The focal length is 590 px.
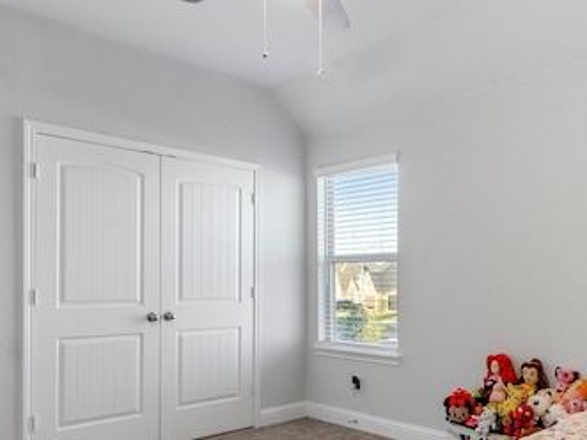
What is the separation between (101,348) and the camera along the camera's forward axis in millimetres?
3973

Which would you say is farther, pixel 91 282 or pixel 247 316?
pixel 247 316

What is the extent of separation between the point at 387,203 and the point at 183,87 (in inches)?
67.2

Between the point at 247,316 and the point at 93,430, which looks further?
the point at 247,316

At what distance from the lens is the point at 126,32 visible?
399 cm

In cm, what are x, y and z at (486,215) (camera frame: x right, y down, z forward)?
(126, -3, 373)

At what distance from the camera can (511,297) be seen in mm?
3562

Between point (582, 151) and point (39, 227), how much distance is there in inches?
127

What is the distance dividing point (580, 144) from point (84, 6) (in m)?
2.98

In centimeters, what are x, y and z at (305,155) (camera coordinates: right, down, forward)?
(12, -56, 514)

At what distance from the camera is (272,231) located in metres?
4.90

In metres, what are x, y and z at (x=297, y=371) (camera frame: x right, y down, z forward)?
(0.05, 1.26, 4.97)

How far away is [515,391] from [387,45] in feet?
7.60

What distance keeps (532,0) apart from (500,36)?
1.04ft

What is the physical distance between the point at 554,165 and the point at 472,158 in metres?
0.58

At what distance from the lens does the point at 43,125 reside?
379 cm

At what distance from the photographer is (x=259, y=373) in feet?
15.5

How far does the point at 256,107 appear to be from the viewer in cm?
486

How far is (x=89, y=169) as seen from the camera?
13.0 feet

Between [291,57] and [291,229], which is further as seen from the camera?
[291,229]

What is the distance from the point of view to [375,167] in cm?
450
